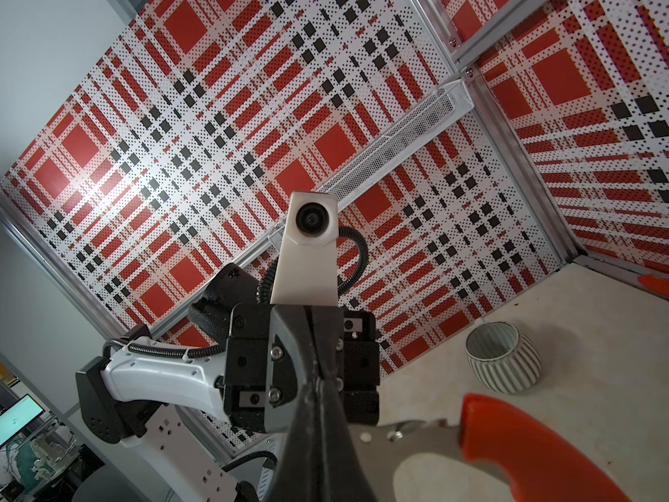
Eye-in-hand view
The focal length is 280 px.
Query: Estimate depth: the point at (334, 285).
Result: approximately 0.195 m
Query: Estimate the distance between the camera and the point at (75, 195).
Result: approximately 0.661 m
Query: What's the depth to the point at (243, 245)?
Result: approximately 0.689 m
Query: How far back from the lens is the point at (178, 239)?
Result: approximately 0.685 m
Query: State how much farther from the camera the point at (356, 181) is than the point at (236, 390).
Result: approximately 0.429 m
